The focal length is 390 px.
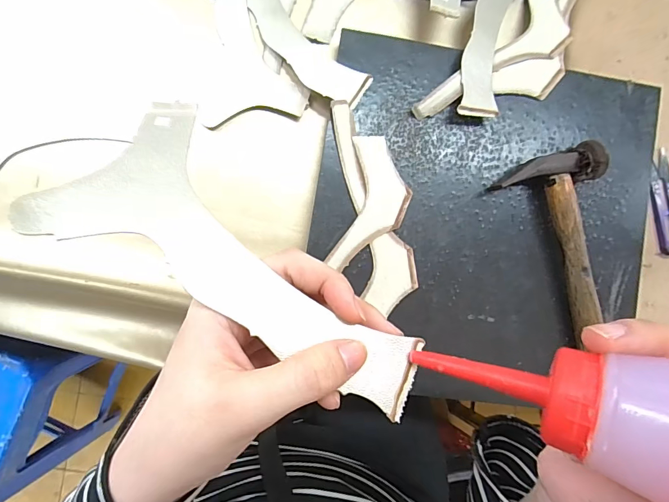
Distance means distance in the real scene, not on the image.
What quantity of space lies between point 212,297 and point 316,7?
0.31m

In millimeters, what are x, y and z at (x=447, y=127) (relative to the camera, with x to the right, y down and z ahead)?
(97, -107, 348)

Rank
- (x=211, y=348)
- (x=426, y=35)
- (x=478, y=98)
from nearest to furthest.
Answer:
(x=211, y=348), (x=478, y=98), (x=426, y=35)

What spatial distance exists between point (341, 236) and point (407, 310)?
0.09m

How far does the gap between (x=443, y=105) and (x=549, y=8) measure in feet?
0.49

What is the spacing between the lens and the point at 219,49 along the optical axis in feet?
1.13

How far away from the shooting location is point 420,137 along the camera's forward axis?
0.34 m

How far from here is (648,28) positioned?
410 mm

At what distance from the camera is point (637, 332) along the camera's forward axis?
0.14 m

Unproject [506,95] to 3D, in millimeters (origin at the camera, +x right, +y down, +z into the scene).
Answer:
(151, -138, 360)

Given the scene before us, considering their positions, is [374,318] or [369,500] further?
[369,500]

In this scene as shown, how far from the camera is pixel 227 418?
144mm

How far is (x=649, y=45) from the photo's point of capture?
0.41 m

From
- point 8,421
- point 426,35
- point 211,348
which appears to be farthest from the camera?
point 8,421

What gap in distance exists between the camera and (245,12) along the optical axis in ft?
1.13

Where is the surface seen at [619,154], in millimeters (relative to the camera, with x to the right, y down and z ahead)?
(252, -86, 366)

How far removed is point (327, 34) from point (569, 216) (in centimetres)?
26.1

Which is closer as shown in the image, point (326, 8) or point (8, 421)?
point (326, 8)

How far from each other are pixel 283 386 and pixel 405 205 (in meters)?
0.23

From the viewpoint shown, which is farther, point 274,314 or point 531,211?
point 531,211

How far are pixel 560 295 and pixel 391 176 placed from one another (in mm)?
181

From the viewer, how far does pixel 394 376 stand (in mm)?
174

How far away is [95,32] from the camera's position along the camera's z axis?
0.33m
